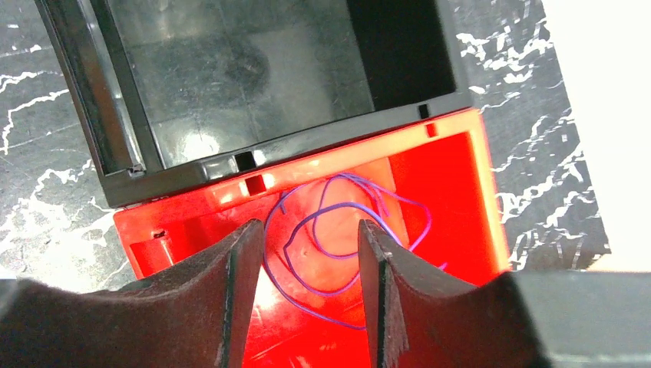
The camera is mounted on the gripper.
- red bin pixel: <454, 176>
